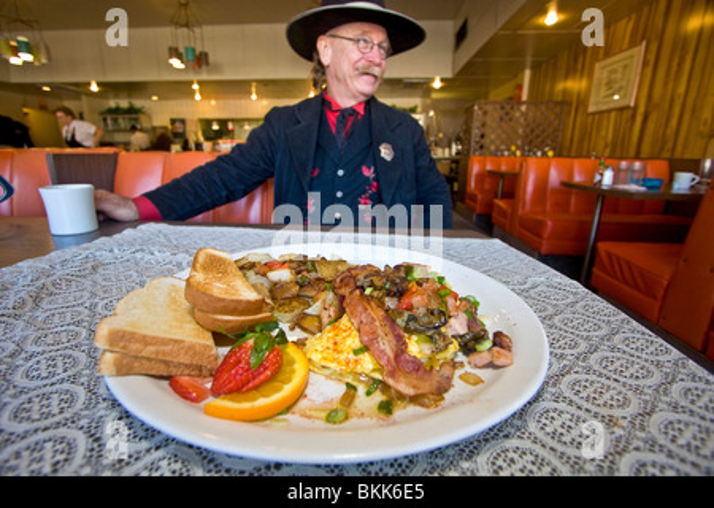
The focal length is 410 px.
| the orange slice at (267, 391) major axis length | 2.7 inches |
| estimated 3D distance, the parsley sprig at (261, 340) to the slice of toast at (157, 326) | 3.0 inches |
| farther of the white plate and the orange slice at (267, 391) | the orange slice |
